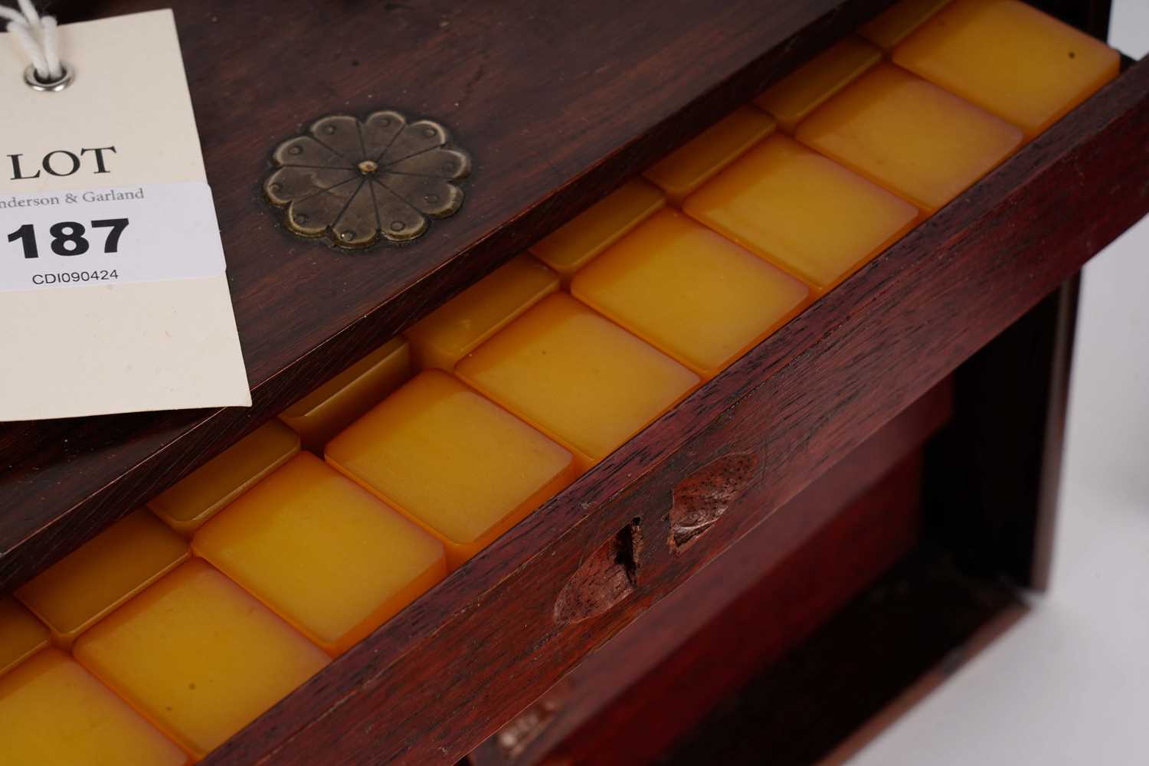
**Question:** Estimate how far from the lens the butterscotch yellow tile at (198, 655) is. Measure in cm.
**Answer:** approx. 28.8 cm

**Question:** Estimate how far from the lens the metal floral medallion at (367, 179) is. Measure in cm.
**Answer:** approx. 31.1 cm

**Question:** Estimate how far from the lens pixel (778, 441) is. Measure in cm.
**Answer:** approx. 30.7 cm

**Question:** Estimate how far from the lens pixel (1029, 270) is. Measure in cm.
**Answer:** approx. 32.7 cm

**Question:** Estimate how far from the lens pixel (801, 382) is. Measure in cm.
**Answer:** approx. 30.3 cm

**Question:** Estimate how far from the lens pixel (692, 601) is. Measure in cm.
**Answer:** approx. 41.1 cm

